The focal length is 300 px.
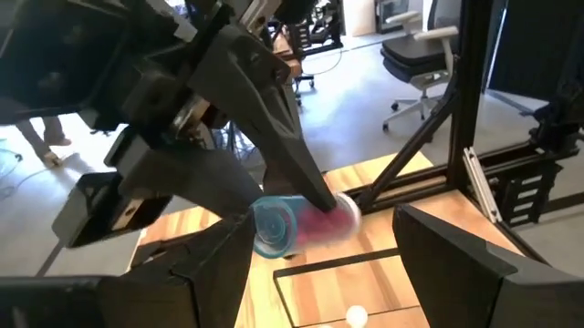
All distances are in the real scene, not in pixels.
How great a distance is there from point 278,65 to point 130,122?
0.07 metres

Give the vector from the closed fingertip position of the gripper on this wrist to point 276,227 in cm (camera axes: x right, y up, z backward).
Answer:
(-1.7, -0.5, -0.6)

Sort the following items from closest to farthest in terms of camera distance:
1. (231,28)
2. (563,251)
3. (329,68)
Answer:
(231,28), (563,251), (329,68)

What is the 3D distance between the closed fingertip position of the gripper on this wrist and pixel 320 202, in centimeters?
1.0

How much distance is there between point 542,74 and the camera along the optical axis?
2.11 meters

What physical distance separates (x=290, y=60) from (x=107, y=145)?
276.3cm

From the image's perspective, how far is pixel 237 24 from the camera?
4.83 inches

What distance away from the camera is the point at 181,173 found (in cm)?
13.1

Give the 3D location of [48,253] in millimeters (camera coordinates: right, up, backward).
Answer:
(-1714, -607, -2035)

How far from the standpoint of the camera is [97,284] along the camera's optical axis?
3.6cm

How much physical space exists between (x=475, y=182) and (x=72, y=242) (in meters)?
0.65

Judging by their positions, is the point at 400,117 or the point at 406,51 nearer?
the point at 406,51

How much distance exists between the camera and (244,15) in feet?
0.42

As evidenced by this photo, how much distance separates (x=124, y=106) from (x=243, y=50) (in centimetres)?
5.5

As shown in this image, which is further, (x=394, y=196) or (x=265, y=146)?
(x=394, y=196)

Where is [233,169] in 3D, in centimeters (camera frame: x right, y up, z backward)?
(-3.3, -0.1, -15.6)

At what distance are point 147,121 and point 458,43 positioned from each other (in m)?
0.54

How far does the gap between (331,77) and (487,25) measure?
324.4 centimetres

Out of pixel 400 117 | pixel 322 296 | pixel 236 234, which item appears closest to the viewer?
pixel 236 234

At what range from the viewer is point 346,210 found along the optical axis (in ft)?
0.41

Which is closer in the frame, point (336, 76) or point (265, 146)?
point (265, 146)

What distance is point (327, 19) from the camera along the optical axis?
1.73 metres

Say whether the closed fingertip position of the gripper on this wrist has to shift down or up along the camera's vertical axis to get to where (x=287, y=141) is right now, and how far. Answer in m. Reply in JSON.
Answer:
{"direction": "up", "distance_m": 0.029}

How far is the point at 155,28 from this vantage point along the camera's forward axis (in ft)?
0.39

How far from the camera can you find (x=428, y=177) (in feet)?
2.24

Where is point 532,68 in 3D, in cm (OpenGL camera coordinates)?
(175.5, 72.5, -216.0)

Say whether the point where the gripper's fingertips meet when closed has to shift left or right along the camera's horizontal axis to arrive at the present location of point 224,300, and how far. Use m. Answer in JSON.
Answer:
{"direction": "left", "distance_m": 0.029}
